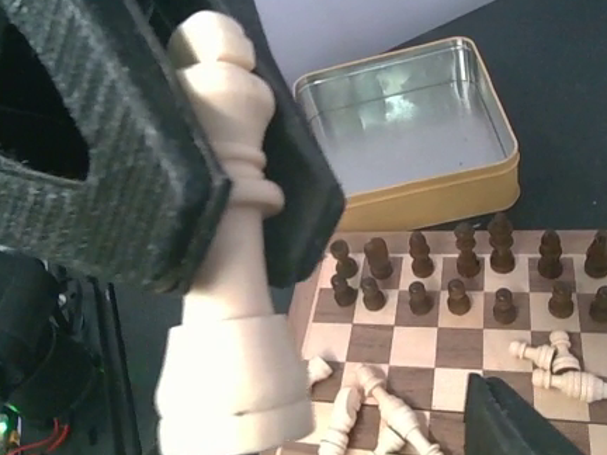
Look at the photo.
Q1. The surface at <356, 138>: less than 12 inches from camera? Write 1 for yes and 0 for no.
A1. 0

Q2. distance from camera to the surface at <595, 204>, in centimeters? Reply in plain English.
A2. The distance from the camera to the surface at <595, 204> is 42.5 centimeters.

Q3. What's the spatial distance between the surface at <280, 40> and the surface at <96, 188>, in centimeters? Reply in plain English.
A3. In the real scene, the surface at <280, 40> and the surface at <96, 188> are separated by 64.4 centimeters, point to point.

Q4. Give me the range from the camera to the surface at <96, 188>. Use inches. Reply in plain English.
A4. From where the picture was taken, the surface at <96, 188> is about 2.5 inches away.

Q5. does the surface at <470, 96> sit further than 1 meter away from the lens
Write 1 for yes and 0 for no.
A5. 0

